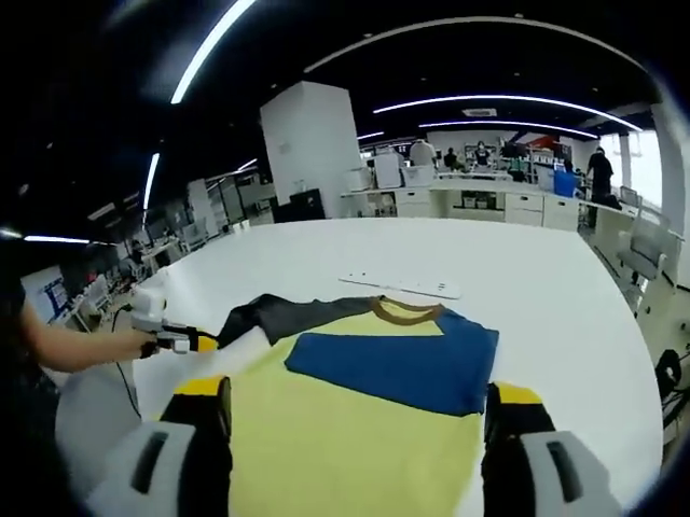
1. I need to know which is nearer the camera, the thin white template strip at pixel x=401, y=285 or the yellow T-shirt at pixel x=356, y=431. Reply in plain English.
The yellow T-shirt is nearer the lens.
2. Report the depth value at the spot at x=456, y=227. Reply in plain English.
About 2.7 feet from the camera.
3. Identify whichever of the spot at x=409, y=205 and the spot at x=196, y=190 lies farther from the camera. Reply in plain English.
The spot at x=196, y=190 is the more distant one.
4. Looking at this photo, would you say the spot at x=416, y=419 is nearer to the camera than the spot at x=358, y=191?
Yes
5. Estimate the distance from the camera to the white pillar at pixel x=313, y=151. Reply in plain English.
8.2 feet from the camera.
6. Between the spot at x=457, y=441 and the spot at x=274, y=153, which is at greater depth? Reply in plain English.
That would be the spot at x=274, y=153.
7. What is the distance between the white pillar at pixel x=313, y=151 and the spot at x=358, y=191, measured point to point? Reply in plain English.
About 2.6 feet, straight-line.
